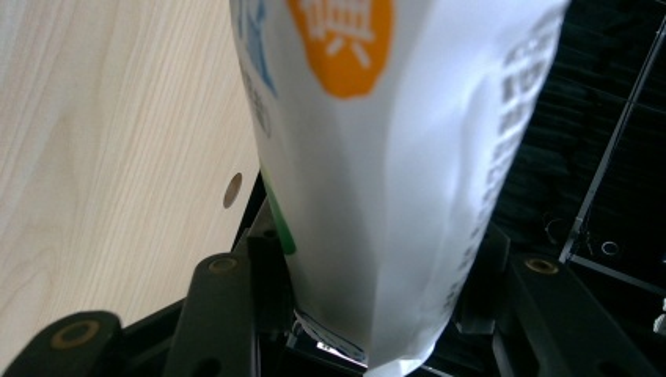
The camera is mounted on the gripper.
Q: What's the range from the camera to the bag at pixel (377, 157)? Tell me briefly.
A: The bag at pixel (377, 157) lies at roughly 50mm from the camera.
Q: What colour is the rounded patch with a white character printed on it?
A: Orange
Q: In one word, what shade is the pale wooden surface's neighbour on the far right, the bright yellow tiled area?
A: Black
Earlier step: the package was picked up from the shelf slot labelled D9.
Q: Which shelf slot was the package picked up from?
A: Slot D9
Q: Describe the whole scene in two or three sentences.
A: A mostly white printed package is between the dark fingers of a gripper, seen close up. To the left is a pale wood-grain surface with a small round hole, and to the right is a dark area crossed by thin light lines.
